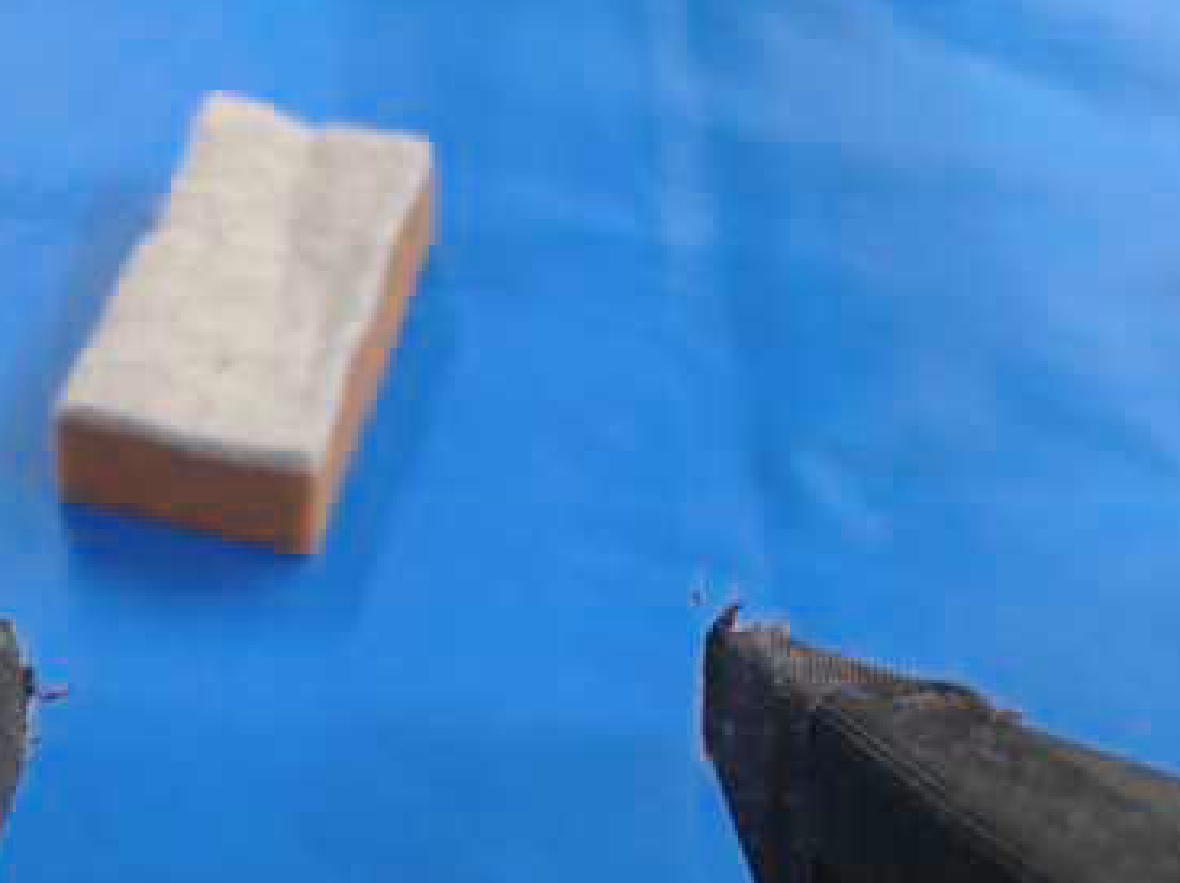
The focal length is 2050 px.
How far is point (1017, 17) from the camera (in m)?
0.58
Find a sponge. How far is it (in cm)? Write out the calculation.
Position in the image: (253, 314)
Opposite edges: (121, 273), (384, 372)
Apparent size = √((384 − 121)² + (372 − 273)²) = 281 px
Actual size ≈ 6.1 cm
Distance = focal length × actual size / apparent size = 2050 × 6.1 / 281 = 44.5 cm
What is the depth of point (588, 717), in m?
0.41
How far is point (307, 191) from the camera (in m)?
0.46
